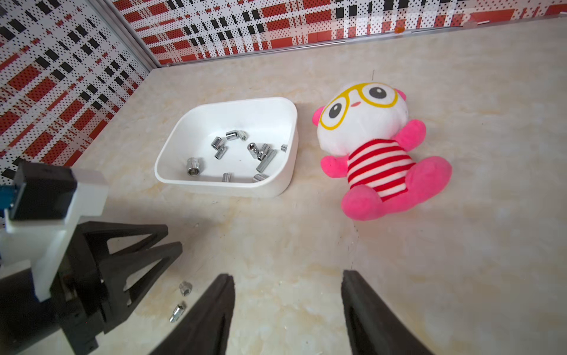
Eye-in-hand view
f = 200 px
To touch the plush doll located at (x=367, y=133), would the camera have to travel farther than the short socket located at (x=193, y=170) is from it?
no
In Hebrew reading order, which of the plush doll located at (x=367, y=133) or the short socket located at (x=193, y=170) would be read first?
the plush doll
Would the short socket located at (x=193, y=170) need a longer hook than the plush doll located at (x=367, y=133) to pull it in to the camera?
yes
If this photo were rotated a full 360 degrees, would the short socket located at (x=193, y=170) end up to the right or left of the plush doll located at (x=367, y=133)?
left
